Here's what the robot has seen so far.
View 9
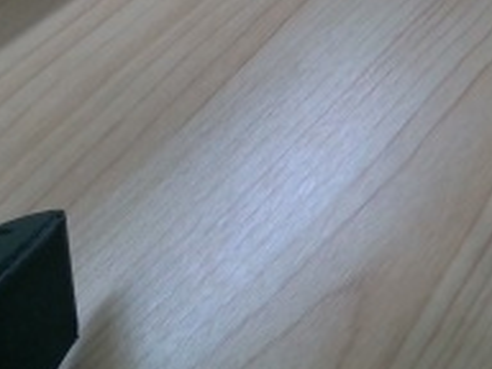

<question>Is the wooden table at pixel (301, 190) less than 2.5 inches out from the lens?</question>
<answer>no</answer>
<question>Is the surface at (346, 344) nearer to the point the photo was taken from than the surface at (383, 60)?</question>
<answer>yes</answer>
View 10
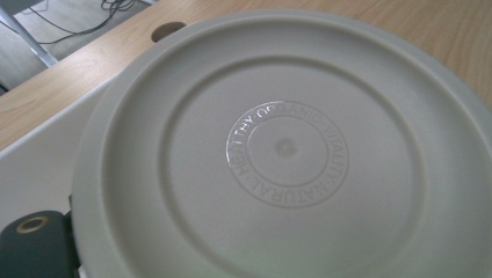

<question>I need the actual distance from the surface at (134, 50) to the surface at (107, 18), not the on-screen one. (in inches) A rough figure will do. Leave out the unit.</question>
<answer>62</answer>
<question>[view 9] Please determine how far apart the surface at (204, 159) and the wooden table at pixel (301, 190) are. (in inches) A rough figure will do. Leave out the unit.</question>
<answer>1</answer>
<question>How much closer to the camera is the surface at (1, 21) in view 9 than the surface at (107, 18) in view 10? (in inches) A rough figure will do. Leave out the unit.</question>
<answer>56</answer>
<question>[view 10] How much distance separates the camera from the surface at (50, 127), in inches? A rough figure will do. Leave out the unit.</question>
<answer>5</answer>
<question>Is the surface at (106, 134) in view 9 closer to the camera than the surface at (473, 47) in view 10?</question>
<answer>yes</answer>
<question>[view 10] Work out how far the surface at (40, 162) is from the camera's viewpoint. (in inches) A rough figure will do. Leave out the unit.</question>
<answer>5</answer>
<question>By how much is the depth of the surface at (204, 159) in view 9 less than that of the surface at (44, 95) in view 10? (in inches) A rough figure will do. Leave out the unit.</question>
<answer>7</answer>
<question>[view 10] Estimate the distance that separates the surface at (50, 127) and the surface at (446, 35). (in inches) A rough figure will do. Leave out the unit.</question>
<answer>14</answer>
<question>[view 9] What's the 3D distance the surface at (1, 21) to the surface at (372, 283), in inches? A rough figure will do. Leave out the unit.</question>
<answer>5</answer>
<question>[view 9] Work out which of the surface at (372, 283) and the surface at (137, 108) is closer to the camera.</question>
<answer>surface at (372, 283)</answer>
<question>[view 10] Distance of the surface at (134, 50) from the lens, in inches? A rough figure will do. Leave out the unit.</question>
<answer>13</answer>
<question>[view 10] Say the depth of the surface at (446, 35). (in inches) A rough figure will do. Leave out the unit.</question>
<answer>10</answer>
